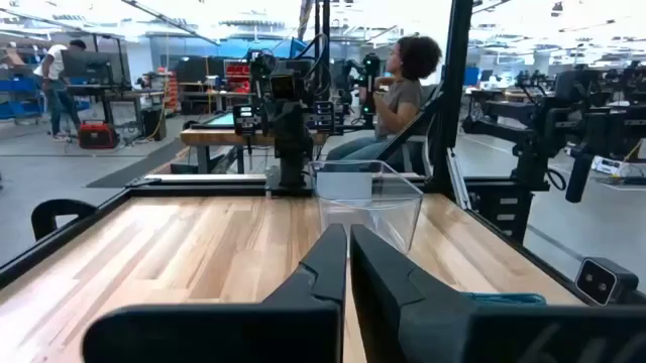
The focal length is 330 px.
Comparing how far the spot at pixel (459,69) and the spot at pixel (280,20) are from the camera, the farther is the spot at pixel (280,20).
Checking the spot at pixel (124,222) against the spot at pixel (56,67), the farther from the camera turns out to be the spot at pixel (56,67).
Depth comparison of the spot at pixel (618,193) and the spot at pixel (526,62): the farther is the spot at pixel (526,62).
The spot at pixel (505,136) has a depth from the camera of 0.88 metres.
